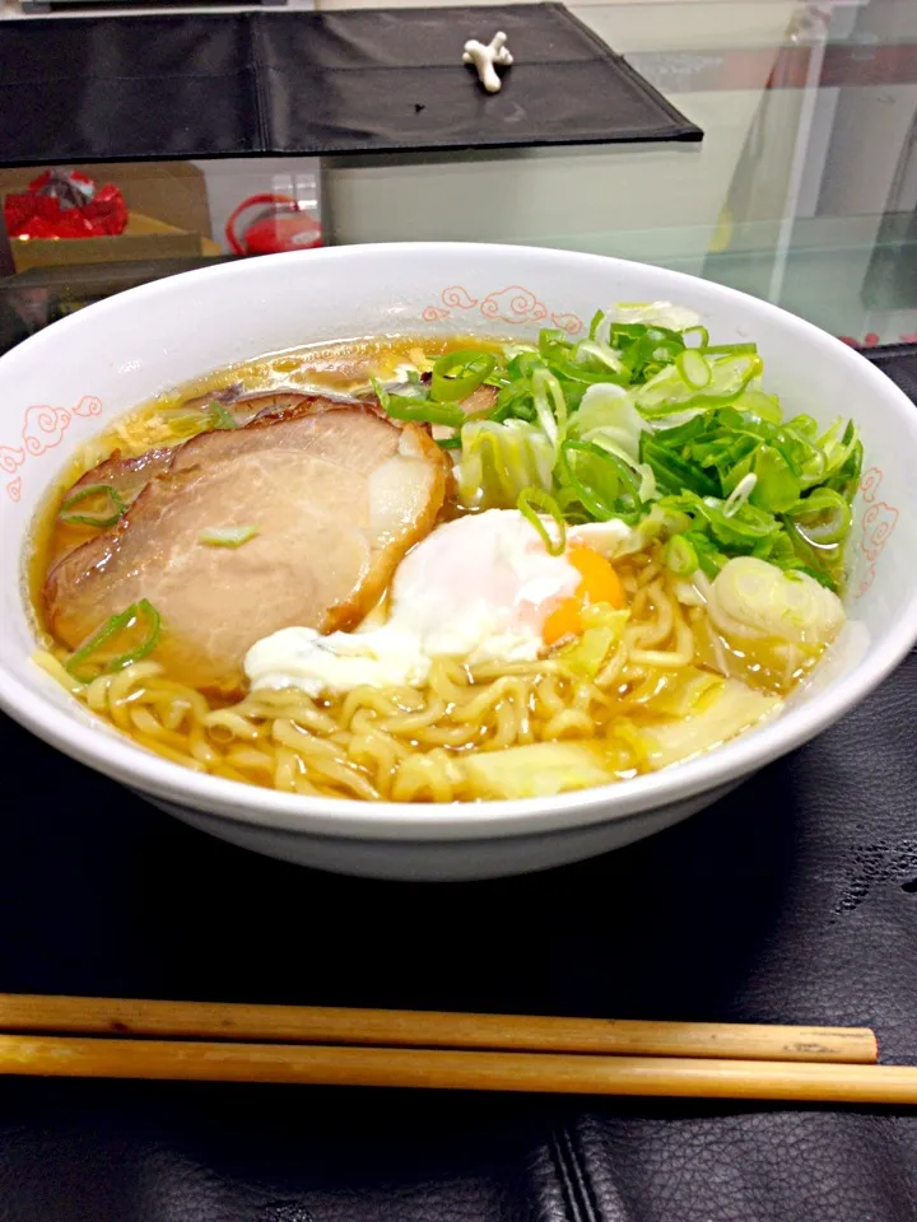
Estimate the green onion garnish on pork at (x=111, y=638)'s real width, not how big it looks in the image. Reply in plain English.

Just about 1.0 cm.

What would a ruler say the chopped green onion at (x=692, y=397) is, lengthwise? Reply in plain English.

Approximately 2.8 cm.

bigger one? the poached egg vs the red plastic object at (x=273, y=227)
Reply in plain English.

bigger is the poached egg

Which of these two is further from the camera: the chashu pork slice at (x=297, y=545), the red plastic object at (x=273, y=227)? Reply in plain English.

The red plastic object is further.

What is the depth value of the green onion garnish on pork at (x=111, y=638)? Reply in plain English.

29.6 cm or so.

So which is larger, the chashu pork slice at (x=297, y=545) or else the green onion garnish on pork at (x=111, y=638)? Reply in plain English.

The chashu pork slice is the bigger object.

